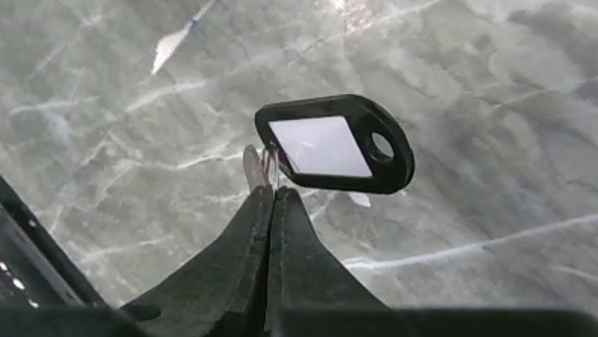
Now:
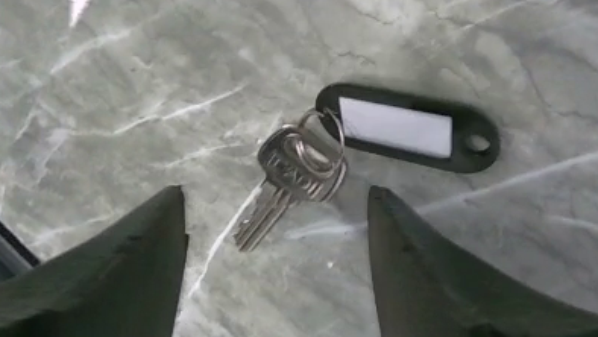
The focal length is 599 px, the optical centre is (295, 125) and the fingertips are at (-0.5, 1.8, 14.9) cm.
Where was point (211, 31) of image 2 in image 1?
[279, 89]
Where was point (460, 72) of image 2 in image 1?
[488, 141]
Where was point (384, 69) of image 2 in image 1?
[425, 133]
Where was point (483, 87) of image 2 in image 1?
[506, 154]
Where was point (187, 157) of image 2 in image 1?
[242, 193]
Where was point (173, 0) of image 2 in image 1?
[249, 61]
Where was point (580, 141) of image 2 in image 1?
[582, 205]
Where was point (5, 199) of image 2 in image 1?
[60, 218]
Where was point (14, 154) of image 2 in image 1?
[78, 178]
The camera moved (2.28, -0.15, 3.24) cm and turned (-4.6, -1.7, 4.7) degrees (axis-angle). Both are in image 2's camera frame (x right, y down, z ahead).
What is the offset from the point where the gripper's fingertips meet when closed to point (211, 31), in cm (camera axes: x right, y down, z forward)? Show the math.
Match in image 1: (279, 89)
Lens distortion: small
With the camera's turn undone = (279, 89) rotated by (4.6, 1.7, -4.7) degrees = (292, 41)
Parallax in x = 292 - 211 = 81 px
Pixels from centre = 292 - 295 = -3 px
Depth = (focal length * move right - pixels from centre * move ahead) / parallax = (599 * 2.28 - (-3) * 3.24) / 81 = (1365.72 - (-9.72)) / 81 = 1375.44 / 81 = 17.0 cm
Right of the camera = (x - centre x) * depth / focal length = (211 - 295) * 17.0 / 599 = -2.4 cm
Down from the camera = (y - centre y) * depth / focal length = (31 - 125) * 17.0 / 599 = -2.7 cm
From the fingertips = (right, down, depth) - fingertips = (-2.4, -2.7, 17.0) - (-0.5, 1.8, 14.9) = (-1.9, -4.5, 2.1) cm
Between the fingers? no
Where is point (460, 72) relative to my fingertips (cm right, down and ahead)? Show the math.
Match in image 1: (488, 141)
Lens distortion: small
With the camera's turn undone = (488, 141) rotated by (4.6, 1.7, -4.7) degrees = (507, 76)
Parallax in x = 507 - 460 = 47 px
Pixels from centre = 507 - 295 = 212 px
Depth = (focal length * move right - pixels from centre * move ahead) / parallax = (599 * 2.28 - 212 * 3.24) / 47 = (1365.72 - 686.88) / 47 = 678.84 / 47 = 14.4 cm
Right of the camera = (x - centre x) * depth / focal length = (460 - 295) * 14.4 / 599 = 4.0 cm
Down from the camera = (y - centre y) * depth / focal length = (72 - 125) * 14.4 / 599 = -1.3 cm
From the fingertips = (right, down, depth) - fingertips = (4.0, -1.3, 14.4) - (-0.5, 1.8, 14.9) = (4.5, -3.1, -0.5) cm
Between the fingers? no
